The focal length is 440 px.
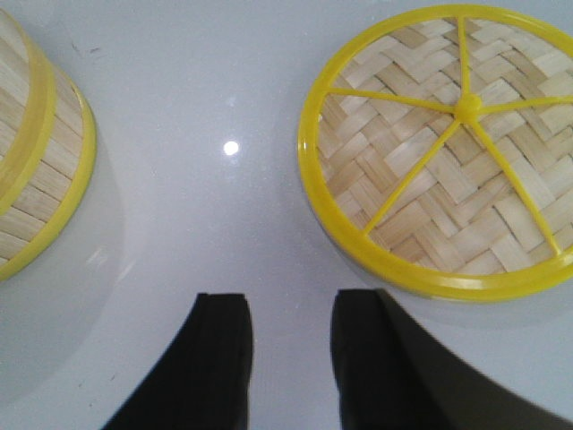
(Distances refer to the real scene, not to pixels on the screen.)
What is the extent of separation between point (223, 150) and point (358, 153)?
0.110 m

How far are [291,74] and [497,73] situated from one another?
153 mm

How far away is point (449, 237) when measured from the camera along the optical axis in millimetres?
268

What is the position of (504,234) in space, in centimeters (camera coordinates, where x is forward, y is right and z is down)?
(26.4, 13.1, 1.8)

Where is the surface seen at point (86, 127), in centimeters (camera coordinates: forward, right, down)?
(35.2, -15.6, -6.1)

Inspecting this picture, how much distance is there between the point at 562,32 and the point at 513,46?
4.2cm

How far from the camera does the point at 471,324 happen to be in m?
0.275

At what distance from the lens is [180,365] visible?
8.3cm

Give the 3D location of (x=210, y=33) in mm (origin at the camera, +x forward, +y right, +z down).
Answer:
(392, -64, -151)

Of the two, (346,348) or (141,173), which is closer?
(346,348)

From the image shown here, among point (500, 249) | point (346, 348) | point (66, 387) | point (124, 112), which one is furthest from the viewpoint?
point (124, 112)

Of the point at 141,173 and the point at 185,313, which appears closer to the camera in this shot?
the point at 185,313

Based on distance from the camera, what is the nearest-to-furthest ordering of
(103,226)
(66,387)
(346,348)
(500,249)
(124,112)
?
(346,348) → (500,249) → (66,387) → (103,226) → (124,112)

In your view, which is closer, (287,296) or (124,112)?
(287,296)

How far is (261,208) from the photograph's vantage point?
324 millimetres

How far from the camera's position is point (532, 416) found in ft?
0.211

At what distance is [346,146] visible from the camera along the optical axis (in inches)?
11.89

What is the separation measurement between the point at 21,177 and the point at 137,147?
90 mm

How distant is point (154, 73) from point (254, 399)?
27.6cm

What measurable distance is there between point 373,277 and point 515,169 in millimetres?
109

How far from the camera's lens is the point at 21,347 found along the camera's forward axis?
0.311m

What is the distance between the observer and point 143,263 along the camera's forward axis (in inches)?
12.64

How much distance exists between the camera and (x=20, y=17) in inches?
17.11
